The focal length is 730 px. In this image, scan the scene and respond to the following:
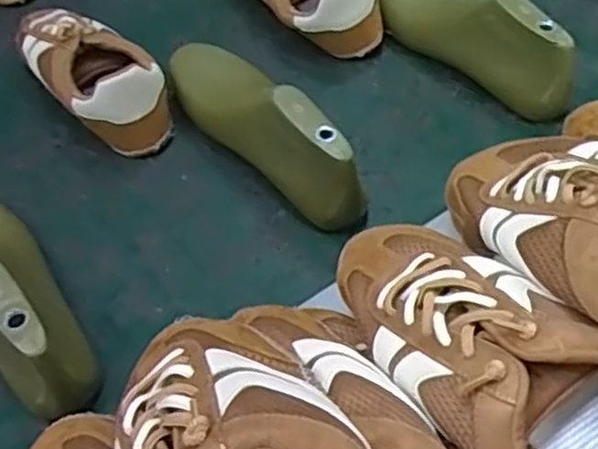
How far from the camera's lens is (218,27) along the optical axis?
77.9 centimetres

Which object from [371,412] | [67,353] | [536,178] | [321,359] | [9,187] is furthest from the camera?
[9,187]

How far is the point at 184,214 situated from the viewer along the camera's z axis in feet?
2.049

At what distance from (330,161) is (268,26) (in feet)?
0.953

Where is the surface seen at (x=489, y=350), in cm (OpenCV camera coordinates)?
(8.9, 5.9, 34.2)

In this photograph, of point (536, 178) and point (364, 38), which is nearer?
point (536, 178)

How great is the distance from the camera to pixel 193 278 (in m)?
0.587

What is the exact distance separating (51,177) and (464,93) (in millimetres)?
389

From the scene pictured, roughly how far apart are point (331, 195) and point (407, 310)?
0.193m

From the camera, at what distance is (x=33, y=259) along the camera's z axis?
536mm

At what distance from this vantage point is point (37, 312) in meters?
0.470

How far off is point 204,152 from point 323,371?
1.118 feet

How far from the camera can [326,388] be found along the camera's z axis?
0.358 metres

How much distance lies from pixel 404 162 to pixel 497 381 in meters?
0.335

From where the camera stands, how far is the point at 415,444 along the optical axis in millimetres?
311

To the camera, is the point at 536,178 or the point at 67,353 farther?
the point at 67,353

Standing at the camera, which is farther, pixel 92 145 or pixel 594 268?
pixel 92 145

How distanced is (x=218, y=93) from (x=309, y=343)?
0.287 metres

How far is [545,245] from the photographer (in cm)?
37.9

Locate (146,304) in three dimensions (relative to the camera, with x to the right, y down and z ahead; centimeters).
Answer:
(-11.9, 6.2, 56.9)

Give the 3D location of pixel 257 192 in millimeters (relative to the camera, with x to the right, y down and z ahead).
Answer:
(-36, -27, 629)

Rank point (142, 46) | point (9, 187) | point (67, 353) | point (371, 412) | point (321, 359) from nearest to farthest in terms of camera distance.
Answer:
point (371, 412) → point (321, 359) → point (67, 353) → point (9, 187) → point (142, 46)

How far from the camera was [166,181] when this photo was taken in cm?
64.1
